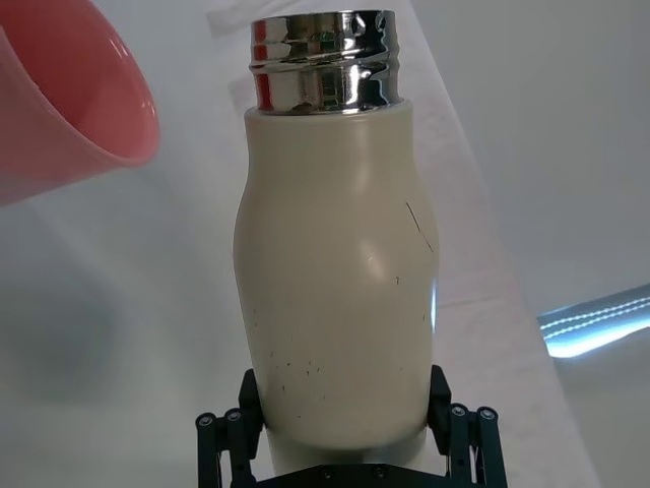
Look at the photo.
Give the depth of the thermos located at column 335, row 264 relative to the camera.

11.1 centimeters

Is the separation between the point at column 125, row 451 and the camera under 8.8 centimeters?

nope

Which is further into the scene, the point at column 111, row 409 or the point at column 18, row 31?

the point at column 111, row 409

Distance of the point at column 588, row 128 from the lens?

66.4 centimeters

